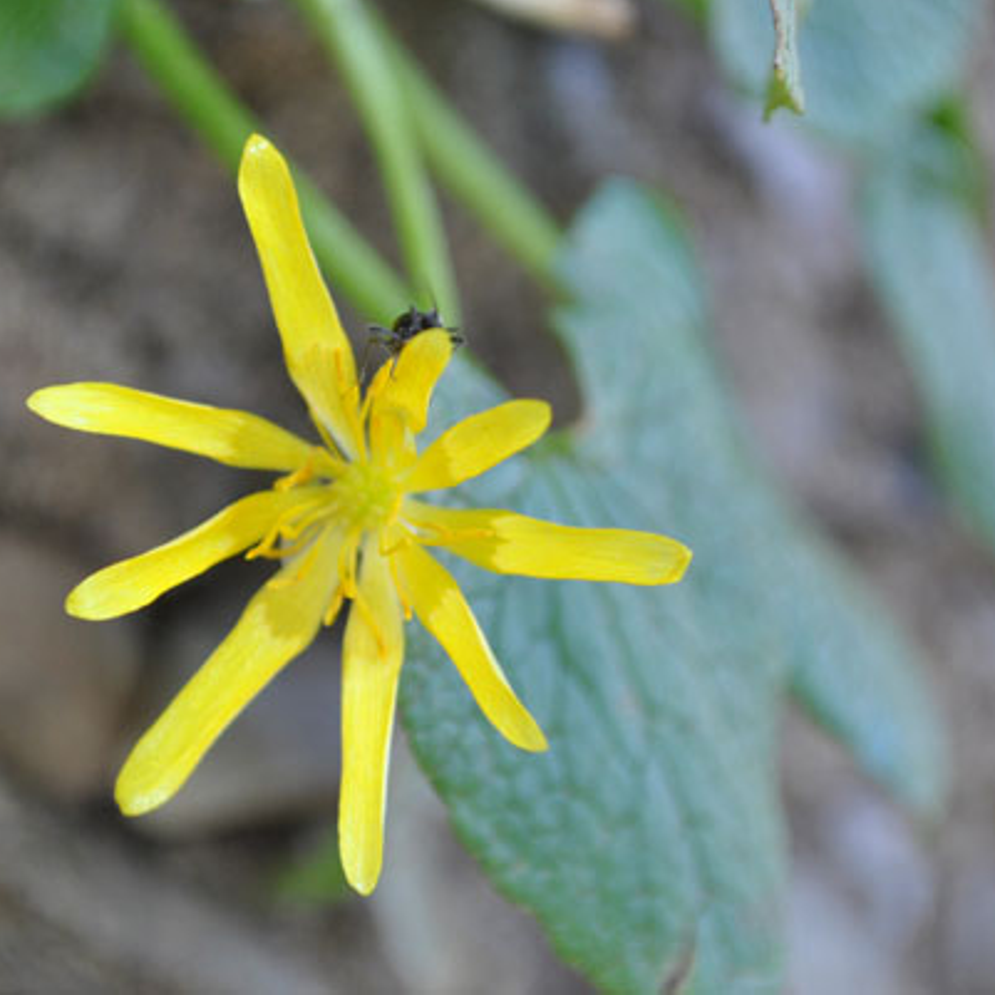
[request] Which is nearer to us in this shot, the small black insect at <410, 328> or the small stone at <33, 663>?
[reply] The small black insect
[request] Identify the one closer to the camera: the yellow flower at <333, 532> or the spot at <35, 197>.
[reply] The yellow flower at <333, 532>
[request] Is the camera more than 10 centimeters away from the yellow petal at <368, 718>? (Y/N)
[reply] N
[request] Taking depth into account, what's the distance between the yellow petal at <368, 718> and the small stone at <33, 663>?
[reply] Around 3.3 centimeters
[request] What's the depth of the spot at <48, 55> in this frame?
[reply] Around 9.2 centimeters
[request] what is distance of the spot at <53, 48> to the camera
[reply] Around 9.2 centimeters
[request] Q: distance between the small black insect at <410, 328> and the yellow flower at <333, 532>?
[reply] Around 1.0 centimeters
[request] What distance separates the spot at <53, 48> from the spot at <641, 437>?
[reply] Around 3.5 centimeters
